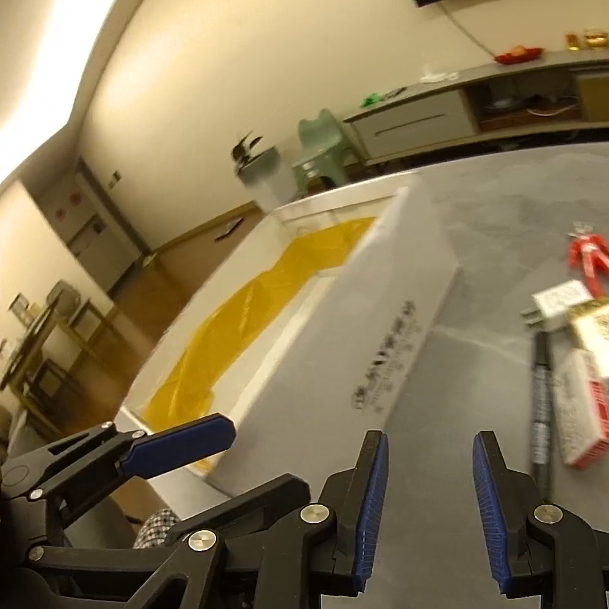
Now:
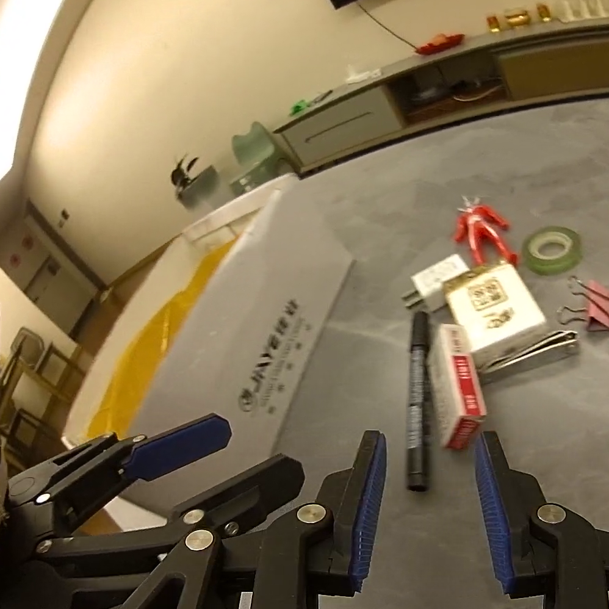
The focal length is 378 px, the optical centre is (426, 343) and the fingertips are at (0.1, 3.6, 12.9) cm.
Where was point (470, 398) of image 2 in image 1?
[604, 422]
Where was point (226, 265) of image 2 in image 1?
[355, 257]
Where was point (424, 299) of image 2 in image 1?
[546, 319]
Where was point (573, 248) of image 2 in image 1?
out of view
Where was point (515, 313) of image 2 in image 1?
out of view
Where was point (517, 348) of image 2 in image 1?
out of view
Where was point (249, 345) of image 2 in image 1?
[368, 342]
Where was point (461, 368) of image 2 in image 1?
[596, 393]
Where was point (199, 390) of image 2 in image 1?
[318, 383]
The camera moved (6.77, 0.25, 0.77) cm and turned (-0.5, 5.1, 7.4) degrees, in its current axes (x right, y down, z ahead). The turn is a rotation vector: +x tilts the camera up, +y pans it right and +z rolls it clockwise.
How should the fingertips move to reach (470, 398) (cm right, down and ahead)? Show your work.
Match in image 1: (604, 422)
Lens distortion: too large to triangulate
Depth by eye ≈ 19.9 cm
Right of the camera = (x - centre x) · depth / focal length = (470 - 426) · 19.9 / 378 = 2.3 cm
Down from the camera = (y - centre y) · depth / focal length = (398 - 343) · 19.9 / 378 = 2.9 cm
Offset = (right, down, depth) - fingertips = (2.3, 2.9, 19.9) - (0.1, 3.6, 12.9) = (2.2, -0.7, 7.0) cm
Would closing now pinch that exact spot? no
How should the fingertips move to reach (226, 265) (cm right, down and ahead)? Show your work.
Match in image 1: (355, 257)
Lens distortion: too large to triangulate
Depth by eye ≈ 24.5 cm
Right of the camera ≈ -14.7 cm
Down from the camera ≈ -5.8 cm
Offset = (right, down, depth) - fingertips = (-14.7, -5.8, 24.5) - (0.1, 3.6, 12.9) = (-14.8, -9.4, 11.6) cm
Would closing now pinch that exact spot? no
